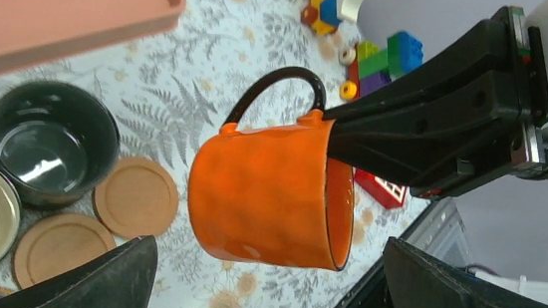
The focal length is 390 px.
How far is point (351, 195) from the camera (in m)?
0.272
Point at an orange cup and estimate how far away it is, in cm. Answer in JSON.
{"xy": [267, 195], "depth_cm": 20.5}
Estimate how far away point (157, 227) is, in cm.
42.4
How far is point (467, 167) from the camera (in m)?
0.213
